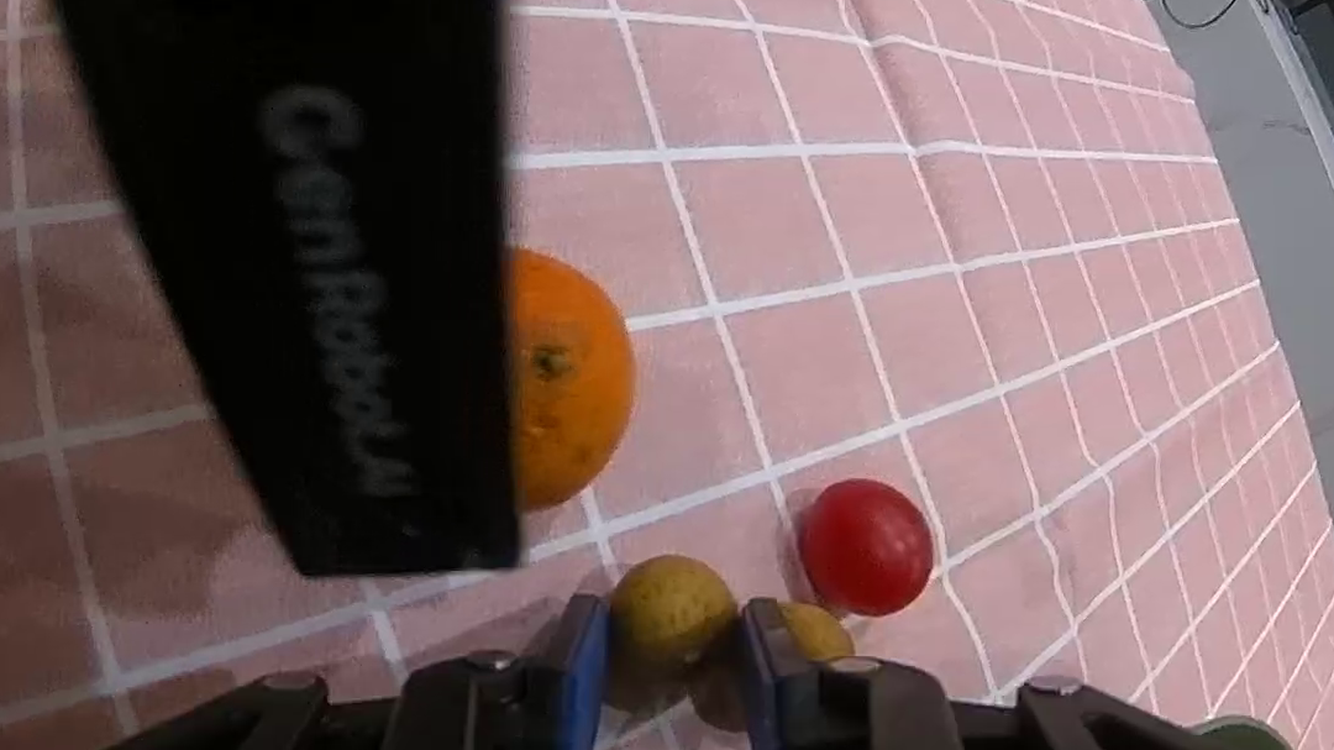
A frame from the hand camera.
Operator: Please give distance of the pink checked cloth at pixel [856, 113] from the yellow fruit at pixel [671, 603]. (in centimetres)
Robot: 18.1 cm
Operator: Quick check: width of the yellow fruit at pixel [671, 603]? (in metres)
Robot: 0.020 m
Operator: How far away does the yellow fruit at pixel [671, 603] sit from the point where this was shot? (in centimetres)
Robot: 14.5 cm
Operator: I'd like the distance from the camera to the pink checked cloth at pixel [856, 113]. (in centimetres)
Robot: 26.9 cm
